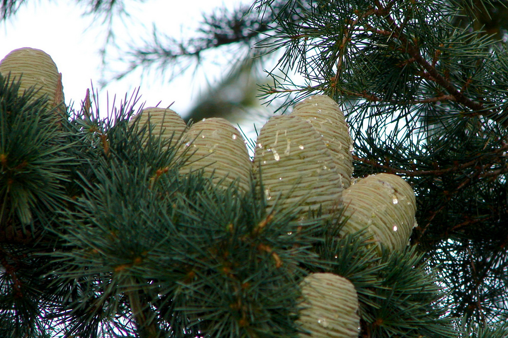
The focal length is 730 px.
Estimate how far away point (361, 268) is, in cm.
45.6
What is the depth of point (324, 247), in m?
0.455
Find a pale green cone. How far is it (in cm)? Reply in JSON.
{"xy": [296, 166], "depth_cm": 46.5}
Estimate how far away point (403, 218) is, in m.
0.495
